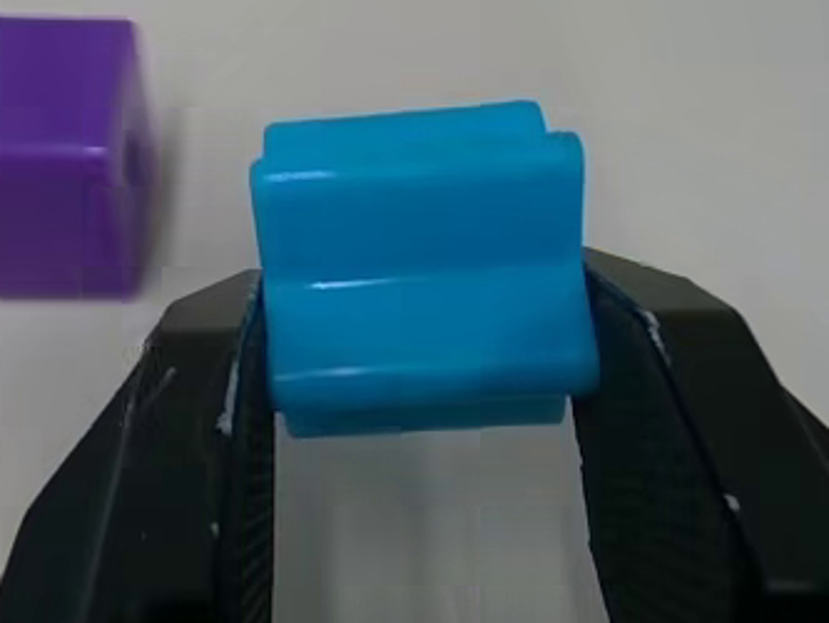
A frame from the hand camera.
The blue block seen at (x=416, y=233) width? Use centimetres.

Looks like 2.9 centimetres.

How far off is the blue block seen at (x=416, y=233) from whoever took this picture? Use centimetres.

Around 8.8 centimetres.

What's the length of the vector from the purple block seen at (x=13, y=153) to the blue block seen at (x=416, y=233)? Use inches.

Close to 2.1 inches.

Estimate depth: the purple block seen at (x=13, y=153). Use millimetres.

It's 116 millimetres away.

